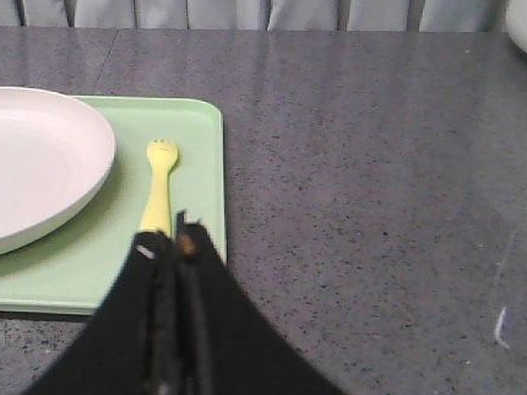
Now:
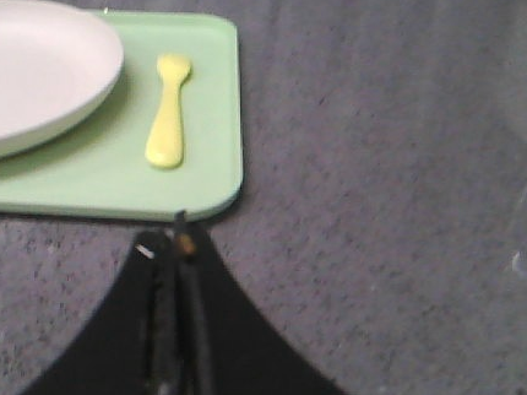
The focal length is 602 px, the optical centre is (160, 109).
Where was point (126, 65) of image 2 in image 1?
[118, 152]
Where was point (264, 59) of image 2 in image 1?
[247, 143]
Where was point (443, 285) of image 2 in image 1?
[411, 380]
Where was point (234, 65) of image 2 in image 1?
[219, 152]
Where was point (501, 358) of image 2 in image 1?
out of view
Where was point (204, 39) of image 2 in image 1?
[191, 123]
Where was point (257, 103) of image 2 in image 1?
[241, 191]
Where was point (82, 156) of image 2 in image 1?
[76, 250]
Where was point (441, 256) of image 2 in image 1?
[410, 351]
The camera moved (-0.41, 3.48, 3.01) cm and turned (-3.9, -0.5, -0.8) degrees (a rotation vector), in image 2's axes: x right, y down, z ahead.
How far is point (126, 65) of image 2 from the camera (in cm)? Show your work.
In image 1: (118, 152)
Lens distortion: small
Without the rotation = (118, 152) rotated by (3.9, 0.5, 0.8) degrees = (123, 110)
Shift in y = 110 − 65 = 45 px
Pixels from centre = 110 − 109 = 1 px
Depth = (focal length × move down − pixels from centre × move ahead) ÷ shift = (602 × 3.48 − 1 × 3.01) ÷ 45 = (2094.96 − 3.01) ÷ 45 = 2091.95 ÷ 45 = 46.5 cm
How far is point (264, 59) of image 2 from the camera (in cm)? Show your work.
In image 1: (247, 143)
Lens distortion: small
Without the rotation = (247, 143) rotated by (3.9, 0.5, 0.8) degrees = (252, 103)
Shift in y = 103 − 59 = 44 px
Pixels from centre = 103 − 109 = -6 px
Depth = (focal length × move down − pixels from centre × move ahead) ÷ shift = (602 × 3.48 − (-6) × 3.01) ÷ 44 = (2094.96 − (-18.06)) ÷ 44 = 2113.02 ÷ 44 = 48.0 cm
